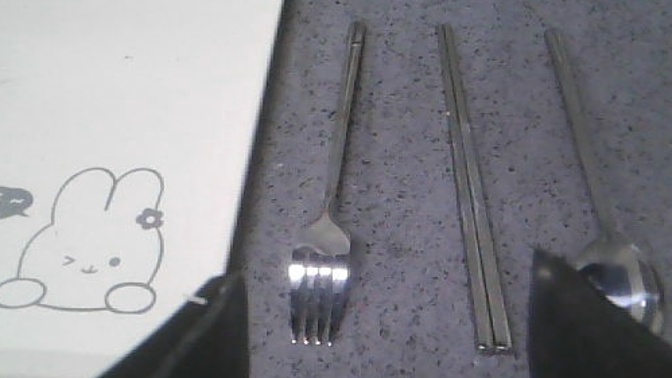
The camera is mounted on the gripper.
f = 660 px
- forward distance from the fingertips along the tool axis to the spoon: 15.1cm
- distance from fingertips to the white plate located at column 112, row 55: 29.7cm
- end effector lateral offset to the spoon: right 9.9cm
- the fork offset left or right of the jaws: left 3.0cm
